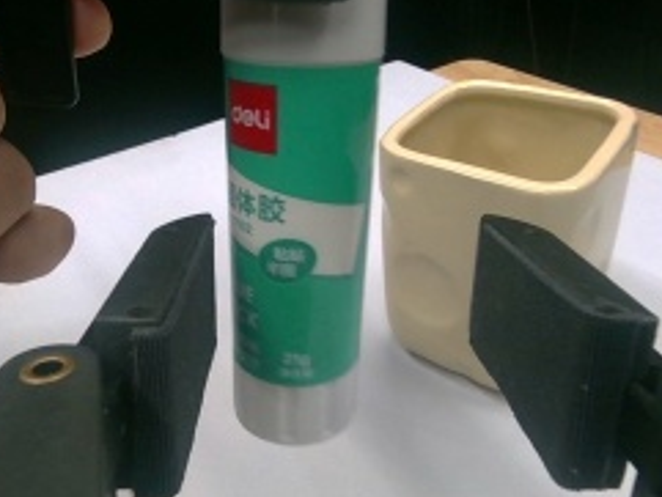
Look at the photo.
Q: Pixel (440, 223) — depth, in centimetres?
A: 22.6 cm
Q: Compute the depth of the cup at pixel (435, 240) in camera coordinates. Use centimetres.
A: 23.2 cm
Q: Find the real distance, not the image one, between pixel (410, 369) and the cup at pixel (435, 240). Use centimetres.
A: 7.8 cm
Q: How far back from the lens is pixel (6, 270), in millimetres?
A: 135 mm
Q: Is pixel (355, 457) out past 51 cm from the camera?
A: no
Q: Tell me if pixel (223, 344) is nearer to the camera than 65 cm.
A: yes
